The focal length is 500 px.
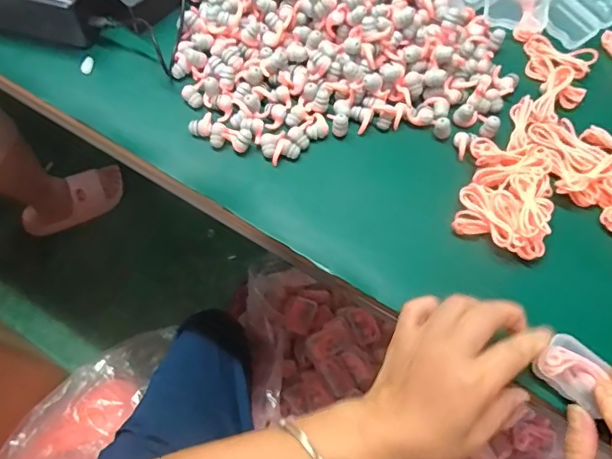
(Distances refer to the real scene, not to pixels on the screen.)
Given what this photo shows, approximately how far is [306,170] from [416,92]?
0.380 ft

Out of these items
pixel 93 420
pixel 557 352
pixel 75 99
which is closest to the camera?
pixel 557 352

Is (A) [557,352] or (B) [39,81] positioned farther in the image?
(B) [39,81]

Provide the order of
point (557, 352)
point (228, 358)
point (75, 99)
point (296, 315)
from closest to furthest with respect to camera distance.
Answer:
point (557, 352), point (75, 99), point (228, 358), point (296, 315)

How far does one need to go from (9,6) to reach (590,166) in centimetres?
49.6

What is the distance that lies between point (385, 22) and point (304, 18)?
7.5 cm

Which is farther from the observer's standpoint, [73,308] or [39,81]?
[73,308]

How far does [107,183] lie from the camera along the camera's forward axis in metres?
1.116

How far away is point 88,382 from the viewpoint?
0.906 meters

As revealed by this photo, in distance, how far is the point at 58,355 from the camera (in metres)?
0.997

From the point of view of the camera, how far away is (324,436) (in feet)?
1.038

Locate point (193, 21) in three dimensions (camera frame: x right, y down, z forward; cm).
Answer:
(-10.3, -18.5, 45.4)

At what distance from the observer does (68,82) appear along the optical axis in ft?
1.425

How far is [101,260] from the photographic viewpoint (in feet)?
3.453

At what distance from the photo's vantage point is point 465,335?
322 mm

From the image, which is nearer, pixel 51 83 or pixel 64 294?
pixel 51 83

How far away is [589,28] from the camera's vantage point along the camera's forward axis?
50.0 centimetres

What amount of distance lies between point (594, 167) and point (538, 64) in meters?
0.114

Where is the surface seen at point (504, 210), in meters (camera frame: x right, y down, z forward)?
(0.148, -0.013, 0.393)

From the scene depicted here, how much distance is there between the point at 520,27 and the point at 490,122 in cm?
12.3

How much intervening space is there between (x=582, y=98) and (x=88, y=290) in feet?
3.080

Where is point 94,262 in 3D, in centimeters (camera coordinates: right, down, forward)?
(-46.4, 7.3, 104.8)

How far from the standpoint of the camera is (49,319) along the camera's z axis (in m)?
1.005
